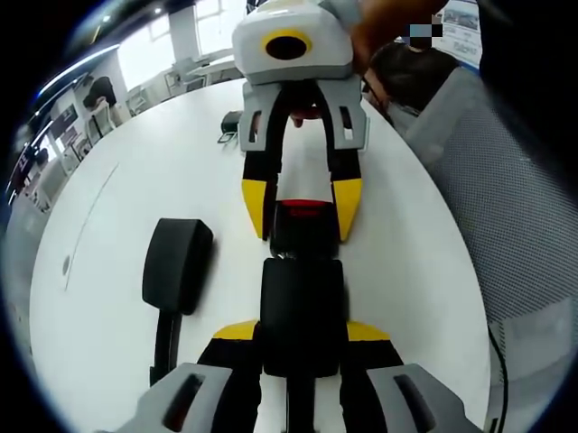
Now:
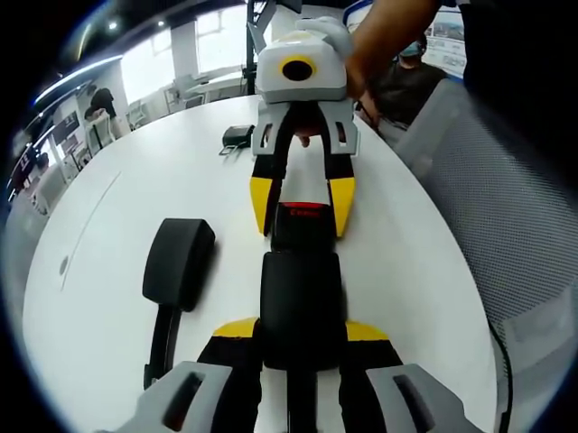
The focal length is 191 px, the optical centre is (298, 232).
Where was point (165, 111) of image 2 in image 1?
[166, 95]
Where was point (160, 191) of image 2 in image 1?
[157, 184]
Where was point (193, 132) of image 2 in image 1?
[192, 117]
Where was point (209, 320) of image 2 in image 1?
[209, 323]
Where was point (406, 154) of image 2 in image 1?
[416, 143]
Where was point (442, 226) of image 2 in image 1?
[450, 225]
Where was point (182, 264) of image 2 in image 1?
[180, 269]
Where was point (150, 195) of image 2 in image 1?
[147, 188]
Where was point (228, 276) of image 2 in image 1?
[227, 277]
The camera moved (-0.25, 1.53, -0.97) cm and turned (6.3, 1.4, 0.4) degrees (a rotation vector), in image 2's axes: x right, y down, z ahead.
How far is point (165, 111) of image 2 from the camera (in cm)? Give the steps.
Same point in image 1: (166, 95)
Lens distortion: too large to triangulate
Depth by eye ≈ 266.1 cm
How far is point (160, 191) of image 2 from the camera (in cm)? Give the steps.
Same point in image 1: (157, 184)
Lens distortion: too large to triangulate
Depth by eye ≈ 21.3 cm
